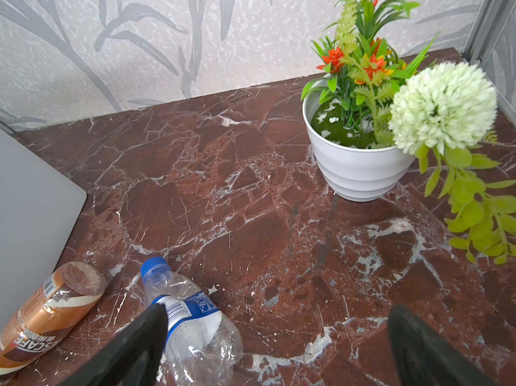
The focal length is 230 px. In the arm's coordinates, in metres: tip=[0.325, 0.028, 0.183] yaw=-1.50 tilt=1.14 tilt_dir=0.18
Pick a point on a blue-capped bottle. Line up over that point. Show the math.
Blue-capped bottle: at (203, 352)
Where the gripper would land: (312, 349)
Error right in the image ≈ -0.094 m
Error up in the image ≈ -0.002 m
Image right, in the arm's axes = (cos(yaw), sin(yaw)) = (cos(-1.50), sin(-1.50)) = (0.071, -0.997)
Image up, in the arm's axes = (-sin(yaw), cos(yaw)) = (0.997, 0.071)
Move = error right · image right + error up · image up = -0.094 · (0.071, -0.997) + (-0.002) · (0.997, 0.071) = (-0.009, 0.094) m
New position = tip + move = (0.325, 0.028) + (-0.009, 0.094) = (0.316, 0.122) m
Distance to move = √((-0.009)² + 0.094²) = 0.094 m
Lined up already (within 0.02 m)? 0.094 ≥ 0.02, so no
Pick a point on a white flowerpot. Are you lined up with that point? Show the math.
White flowerpot: at (361, 173)
Where the gripper would land: (312, 349)
Error right in the image ≈ 0.070 m
Error up in the image ≈ 0.130 m
Image right, in the arm's axes = (cos(yaw), sin(yaw)) = (cos(-1.50), sin(-1.50)) = (0.071, -0.997)
Image up, in the arm's axes = (-sin(yaw), cos(yaw)) = (0.997, 0.071)
Move = error right · image right + error up · image up = 0.070 · (0.071, -0.997) + 0.130 · (0.997, 0.071) = (0.135, -0.061) m
New position = tip + move = (0.325, 0.028) + (0.135, -0.061) = (0.460, -0.033) m
Distance to move = √(0.135² + (-0.061)²) = 0.148 m
Lined up (within 0.02 m)? 0.148 ≥ 0.02, so no
